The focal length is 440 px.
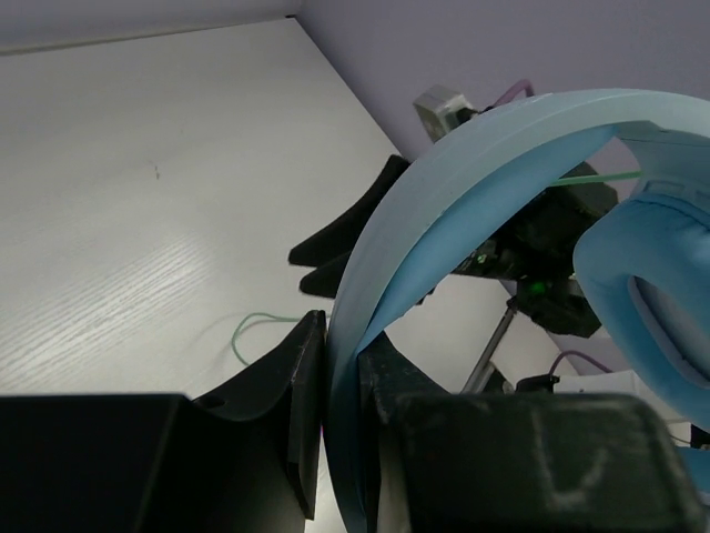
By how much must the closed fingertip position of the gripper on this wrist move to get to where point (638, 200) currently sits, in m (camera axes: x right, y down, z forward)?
(0.111, -0.043, 0.011)

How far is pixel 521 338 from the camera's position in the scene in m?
0.834

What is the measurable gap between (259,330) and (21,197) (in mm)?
281

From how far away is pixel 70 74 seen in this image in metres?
0.522

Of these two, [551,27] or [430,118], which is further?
[551,27]

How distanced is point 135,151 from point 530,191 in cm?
53.5

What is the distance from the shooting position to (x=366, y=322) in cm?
10.9

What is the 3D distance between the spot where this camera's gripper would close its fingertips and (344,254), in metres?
0.179

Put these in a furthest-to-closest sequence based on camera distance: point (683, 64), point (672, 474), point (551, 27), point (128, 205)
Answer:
point (551, 27), point (683, 64), point (128, 205), point (672, 474)

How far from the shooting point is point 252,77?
703mm

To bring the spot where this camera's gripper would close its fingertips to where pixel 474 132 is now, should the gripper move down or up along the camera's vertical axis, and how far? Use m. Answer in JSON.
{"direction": "up", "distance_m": 0.053}

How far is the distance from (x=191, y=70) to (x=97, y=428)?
2.342 ft

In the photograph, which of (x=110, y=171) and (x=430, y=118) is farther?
(x=110, y=171)

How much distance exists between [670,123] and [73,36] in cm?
66.6

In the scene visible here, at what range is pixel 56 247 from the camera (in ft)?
1.432

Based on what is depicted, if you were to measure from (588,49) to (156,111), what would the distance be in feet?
2.005

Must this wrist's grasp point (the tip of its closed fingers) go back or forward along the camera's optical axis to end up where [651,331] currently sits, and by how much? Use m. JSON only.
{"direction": "forward", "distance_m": 0.027}

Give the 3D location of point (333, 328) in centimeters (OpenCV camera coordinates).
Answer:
(-0.7, 1.5, 11.6)

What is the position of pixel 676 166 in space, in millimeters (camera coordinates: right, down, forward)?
(101, -34, 136)

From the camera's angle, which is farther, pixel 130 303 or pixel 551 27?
pixel 551 27

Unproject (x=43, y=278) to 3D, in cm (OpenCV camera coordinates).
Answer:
(-30.6, 0.5, 41.9)

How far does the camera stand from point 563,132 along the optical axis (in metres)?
0.107

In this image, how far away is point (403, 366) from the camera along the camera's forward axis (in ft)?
0.310

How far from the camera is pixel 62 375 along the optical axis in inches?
15.59

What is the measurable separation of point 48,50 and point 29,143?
143 mm

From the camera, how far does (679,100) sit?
11.2cm

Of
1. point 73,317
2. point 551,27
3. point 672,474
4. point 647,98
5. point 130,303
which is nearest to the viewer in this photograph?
point 672,474
